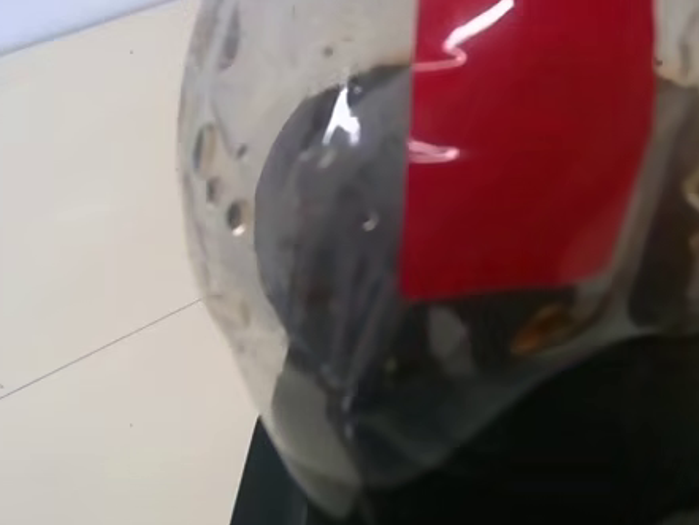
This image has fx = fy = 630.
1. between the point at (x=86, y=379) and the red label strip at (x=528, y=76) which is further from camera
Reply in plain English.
I'd go with the point at (x=86, y=379).
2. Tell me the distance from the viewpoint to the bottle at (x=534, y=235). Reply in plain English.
The bottle at (x=534, y=235) sits about 102 mm away.
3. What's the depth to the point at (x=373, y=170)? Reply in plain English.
That's 110 mm.
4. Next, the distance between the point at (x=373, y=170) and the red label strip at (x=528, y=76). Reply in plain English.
roughly 32 mm
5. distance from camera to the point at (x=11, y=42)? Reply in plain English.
Close to 510 mm.
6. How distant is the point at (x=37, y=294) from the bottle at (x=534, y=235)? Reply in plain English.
About 211 mm, straight-line.
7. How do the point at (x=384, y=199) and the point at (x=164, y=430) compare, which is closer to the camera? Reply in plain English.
The nearer one is the point at (x=384, y=199).
